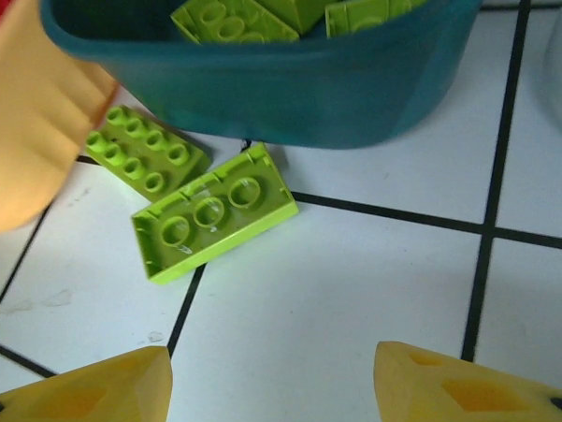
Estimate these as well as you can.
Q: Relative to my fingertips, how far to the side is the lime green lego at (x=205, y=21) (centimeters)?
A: 3.0 cm left
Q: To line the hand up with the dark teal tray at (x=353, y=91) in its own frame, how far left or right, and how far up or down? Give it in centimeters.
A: 2.3 cm right, 6.1 cm up
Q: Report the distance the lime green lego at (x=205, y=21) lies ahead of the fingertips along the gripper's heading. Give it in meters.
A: 0.130 m
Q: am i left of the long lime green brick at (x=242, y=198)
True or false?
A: false
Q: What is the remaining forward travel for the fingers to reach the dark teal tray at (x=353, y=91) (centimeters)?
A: 4.2 cm
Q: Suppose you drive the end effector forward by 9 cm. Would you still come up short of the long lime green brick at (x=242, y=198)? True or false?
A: false
